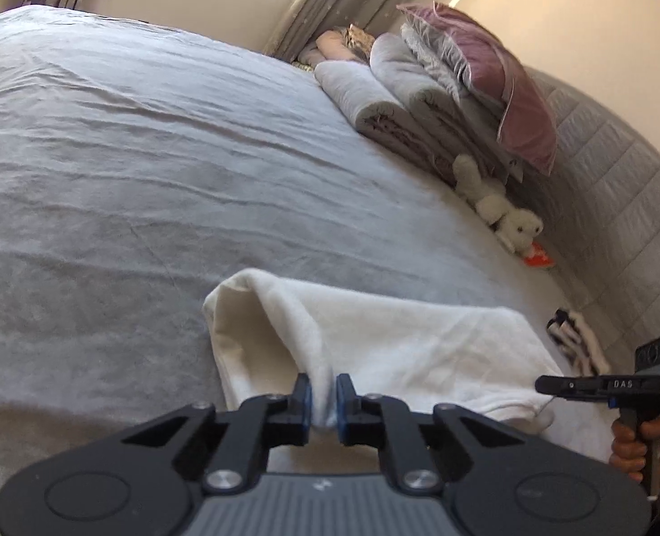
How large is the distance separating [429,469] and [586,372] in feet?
2.22

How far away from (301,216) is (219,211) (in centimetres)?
10.1

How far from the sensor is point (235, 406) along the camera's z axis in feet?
0.54

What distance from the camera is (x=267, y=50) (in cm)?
198.8

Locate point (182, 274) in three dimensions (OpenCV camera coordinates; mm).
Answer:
(-104, 3, 223)

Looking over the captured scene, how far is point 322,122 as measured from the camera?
2.474 feet

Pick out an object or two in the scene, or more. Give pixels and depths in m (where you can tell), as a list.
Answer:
- white fleece garment (407, 345)
- mauve pillow (497, 75): 0.653 m
- grey bed sheet (146, 187): 0.270 m
- quilted headboard (604, 174)
- white plush toy (501, 205): 0.834 m
- striped cloth (573, 341): 0.534 m

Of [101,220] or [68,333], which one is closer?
[68,333]

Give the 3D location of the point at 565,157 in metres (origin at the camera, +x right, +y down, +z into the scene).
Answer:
(0.864, -0.432, 0.967)

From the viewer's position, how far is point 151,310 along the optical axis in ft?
0.62

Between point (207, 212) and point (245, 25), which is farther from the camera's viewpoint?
point (245, 25)

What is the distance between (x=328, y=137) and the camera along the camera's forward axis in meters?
0.66

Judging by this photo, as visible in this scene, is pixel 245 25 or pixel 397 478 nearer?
pixel 397 478

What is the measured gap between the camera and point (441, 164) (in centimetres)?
93.7

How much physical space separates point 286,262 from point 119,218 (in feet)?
0.49

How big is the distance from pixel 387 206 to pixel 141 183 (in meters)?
0.38

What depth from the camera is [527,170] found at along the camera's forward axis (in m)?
0.96

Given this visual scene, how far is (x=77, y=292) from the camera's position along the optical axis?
0.539ft
